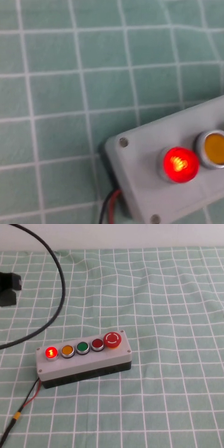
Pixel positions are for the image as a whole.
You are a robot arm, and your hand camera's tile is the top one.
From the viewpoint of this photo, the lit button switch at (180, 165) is 26 centimetres away.
